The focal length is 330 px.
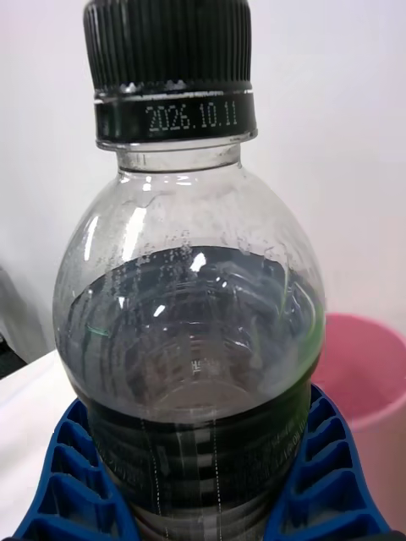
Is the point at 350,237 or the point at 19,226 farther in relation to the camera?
the point at 19,226

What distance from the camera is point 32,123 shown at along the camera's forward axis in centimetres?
83.8

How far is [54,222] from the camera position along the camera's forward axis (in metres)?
0.984

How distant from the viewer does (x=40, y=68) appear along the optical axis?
716 mm

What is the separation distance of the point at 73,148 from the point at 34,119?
0.181 metres

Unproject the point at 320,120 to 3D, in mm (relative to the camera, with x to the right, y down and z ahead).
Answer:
(133, -168, 364)

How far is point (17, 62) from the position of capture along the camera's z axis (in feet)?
2.528

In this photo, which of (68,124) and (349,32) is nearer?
(349,32)

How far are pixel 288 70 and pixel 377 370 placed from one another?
1.088 ft

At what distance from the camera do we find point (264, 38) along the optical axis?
37.0cm

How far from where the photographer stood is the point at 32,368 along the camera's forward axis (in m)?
0.898

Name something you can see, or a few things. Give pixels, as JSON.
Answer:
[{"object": "bottle", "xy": [190, 338]}]

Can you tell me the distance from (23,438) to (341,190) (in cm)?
69.1

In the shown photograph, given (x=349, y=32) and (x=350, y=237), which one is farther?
(x=350, y=237)

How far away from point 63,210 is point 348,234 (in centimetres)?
76.0

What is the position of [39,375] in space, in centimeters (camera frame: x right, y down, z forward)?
(-41.3, 26.5, 85.1)

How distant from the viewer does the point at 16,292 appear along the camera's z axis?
5.522 ft

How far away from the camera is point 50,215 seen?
0.983m
